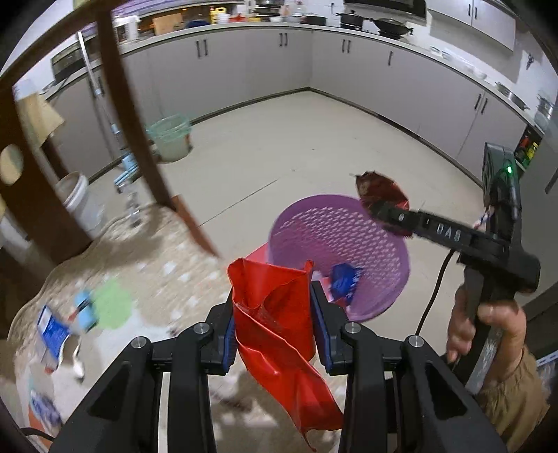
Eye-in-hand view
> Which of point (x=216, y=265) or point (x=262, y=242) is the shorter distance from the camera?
Point (x=216, y=265)
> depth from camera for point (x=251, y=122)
55.4 in
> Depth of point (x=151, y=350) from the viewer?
2.4 in
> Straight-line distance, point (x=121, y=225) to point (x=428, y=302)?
37.4 in
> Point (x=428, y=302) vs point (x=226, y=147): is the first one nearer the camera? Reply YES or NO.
YES
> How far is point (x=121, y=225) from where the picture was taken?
11.3 in
